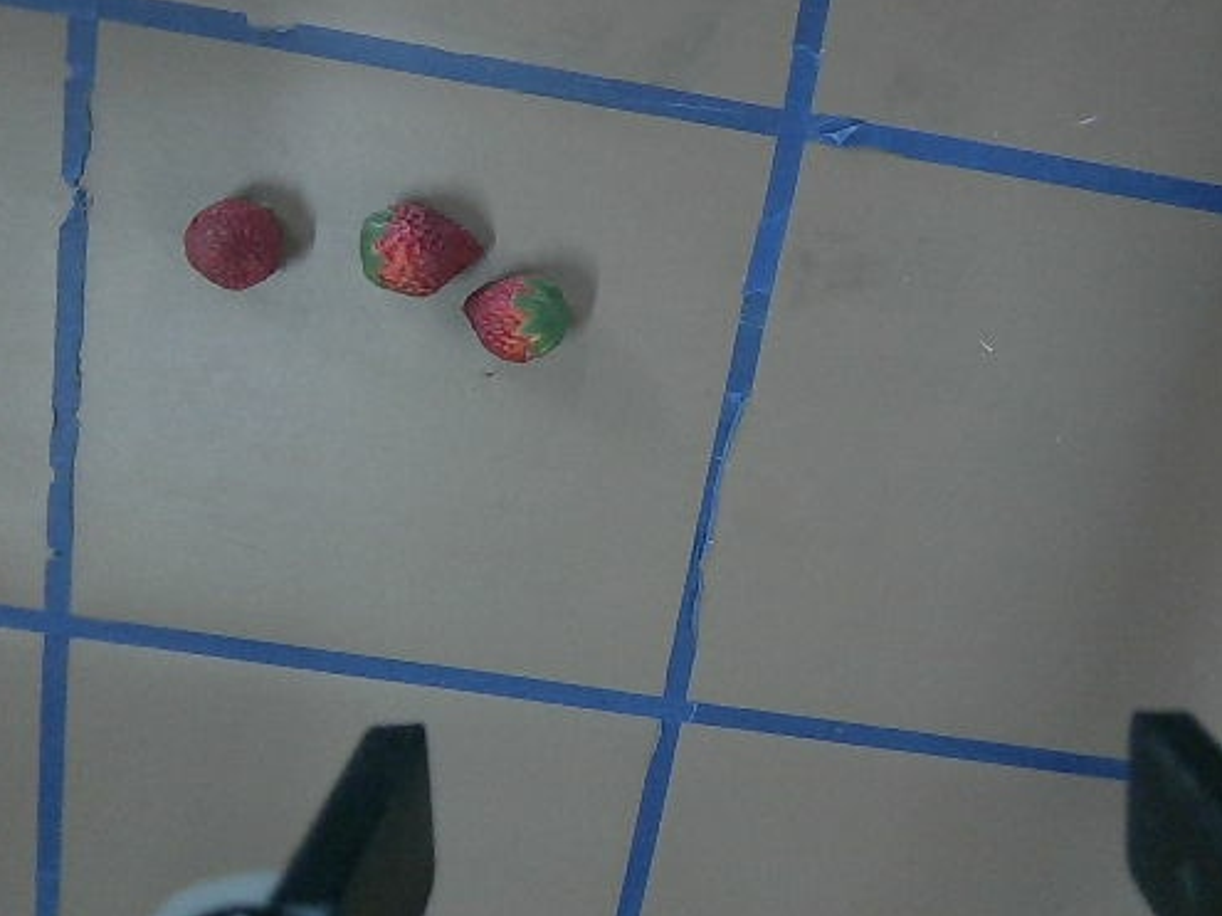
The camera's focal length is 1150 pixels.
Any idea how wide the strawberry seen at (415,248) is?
3.2 cm
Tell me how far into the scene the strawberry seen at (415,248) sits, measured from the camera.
38.1 cm
